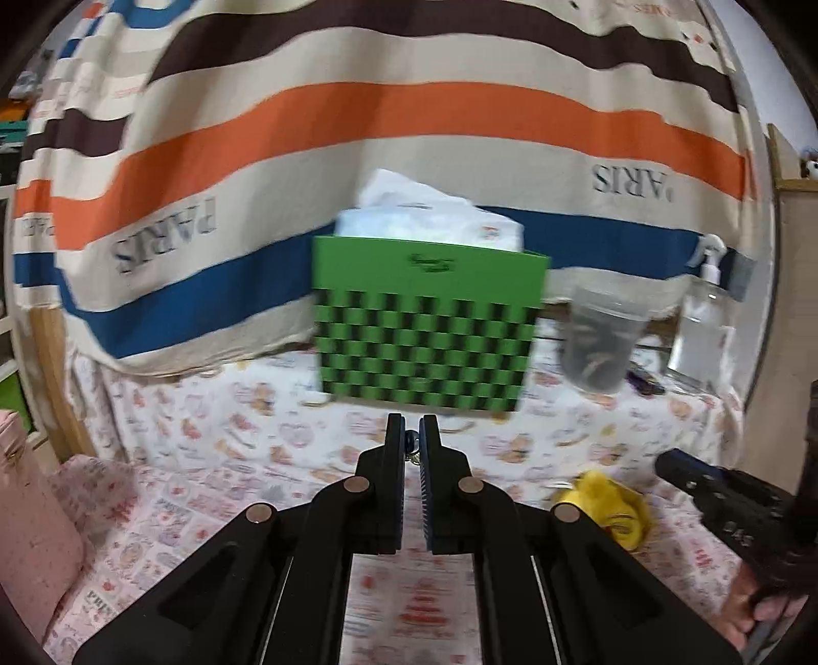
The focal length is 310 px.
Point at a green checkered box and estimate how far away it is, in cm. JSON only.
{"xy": [430, 324], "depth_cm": 23.3}
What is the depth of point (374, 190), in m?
0.289
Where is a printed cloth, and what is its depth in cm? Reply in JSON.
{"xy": [200, 137], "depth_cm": 19.9}
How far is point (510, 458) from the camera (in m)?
0.294
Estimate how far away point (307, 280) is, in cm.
29.4
